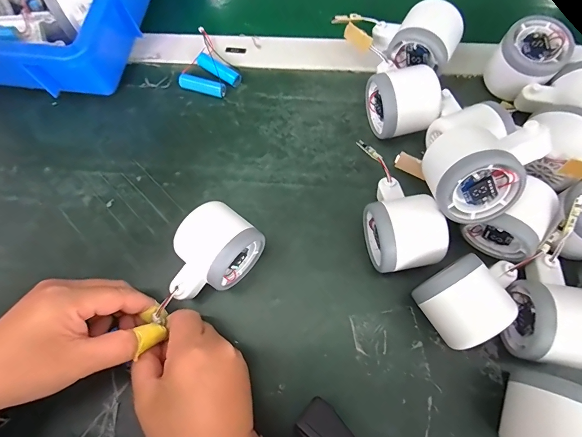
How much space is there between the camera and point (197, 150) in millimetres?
358

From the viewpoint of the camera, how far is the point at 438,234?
26.0 centimetres

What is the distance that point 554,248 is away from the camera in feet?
0.858

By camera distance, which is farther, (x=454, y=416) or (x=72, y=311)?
(x=454, y=416)

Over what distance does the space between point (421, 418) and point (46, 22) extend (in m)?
0.512

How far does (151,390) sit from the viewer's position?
23.4 centimetres

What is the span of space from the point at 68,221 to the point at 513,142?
39.6cm

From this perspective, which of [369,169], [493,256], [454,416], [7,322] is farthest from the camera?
[369,169]

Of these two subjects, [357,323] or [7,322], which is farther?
[357,323]

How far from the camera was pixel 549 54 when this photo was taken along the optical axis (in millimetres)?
306

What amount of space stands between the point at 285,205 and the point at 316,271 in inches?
2.82

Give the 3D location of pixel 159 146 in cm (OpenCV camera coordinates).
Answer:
(-13.8, -7.5, 36.5)

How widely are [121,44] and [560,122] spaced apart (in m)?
0.422

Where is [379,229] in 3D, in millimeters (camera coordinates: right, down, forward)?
(71, 9, 271)

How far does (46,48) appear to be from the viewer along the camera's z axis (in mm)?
315

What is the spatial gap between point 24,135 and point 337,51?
348 millimetres

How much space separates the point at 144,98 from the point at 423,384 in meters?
0.394

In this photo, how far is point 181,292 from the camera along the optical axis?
279 mm

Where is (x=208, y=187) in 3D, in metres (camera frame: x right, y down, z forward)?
(-0.081, -0.031, 0.342)

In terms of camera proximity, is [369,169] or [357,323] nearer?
[357,323]

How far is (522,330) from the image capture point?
0.830 ft

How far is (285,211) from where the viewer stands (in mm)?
331

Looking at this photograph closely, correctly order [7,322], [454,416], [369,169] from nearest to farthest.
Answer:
[7,322]
[454,416]
[369,169]
